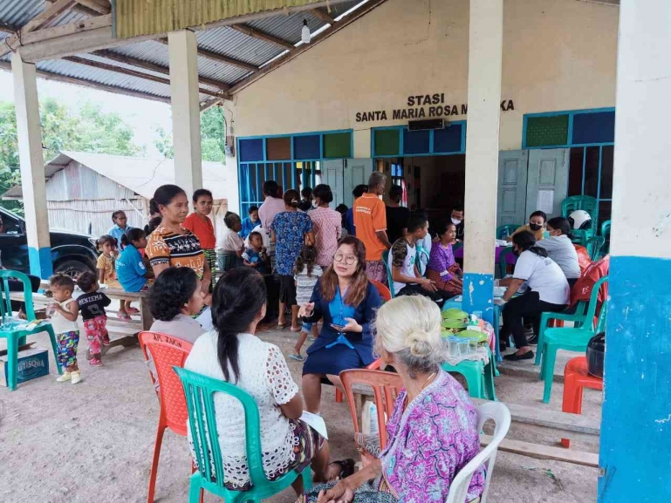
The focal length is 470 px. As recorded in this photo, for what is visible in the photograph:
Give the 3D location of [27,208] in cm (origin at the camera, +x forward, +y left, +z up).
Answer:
(702, 464, 64)

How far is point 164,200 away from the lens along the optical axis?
3179mm

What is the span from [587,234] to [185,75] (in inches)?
237

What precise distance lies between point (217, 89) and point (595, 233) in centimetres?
773

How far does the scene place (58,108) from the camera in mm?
23418

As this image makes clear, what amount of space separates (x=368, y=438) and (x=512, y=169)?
674 cm

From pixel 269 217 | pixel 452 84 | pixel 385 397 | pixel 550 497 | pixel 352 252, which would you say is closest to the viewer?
pixel 385 397

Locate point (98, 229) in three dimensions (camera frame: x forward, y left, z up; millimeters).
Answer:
(13905, 7089, 652)

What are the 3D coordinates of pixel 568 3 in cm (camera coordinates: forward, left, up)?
(710, -355, 378)

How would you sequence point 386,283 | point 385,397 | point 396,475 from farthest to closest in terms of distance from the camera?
point 386,283, point 385,397, point 396,475

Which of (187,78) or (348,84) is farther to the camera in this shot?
(348,84)

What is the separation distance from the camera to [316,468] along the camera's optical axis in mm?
2151

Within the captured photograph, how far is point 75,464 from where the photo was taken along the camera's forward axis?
264cm

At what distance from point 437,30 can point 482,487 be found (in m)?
8.10

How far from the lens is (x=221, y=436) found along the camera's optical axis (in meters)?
1.74

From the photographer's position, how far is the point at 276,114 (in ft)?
31.9

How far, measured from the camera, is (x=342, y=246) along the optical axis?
9.30 ft

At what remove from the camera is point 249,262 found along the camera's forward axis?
5.91 metres

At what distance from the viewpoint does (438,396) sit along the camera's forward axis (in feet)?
4.56

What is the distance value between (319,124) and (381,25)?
211cm

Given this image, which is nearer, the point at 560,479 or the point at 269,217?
the point at 560,479

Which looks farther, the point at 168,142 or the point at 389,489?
the point at 168,142

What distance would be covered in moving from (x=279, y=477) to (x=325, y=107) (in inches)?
324
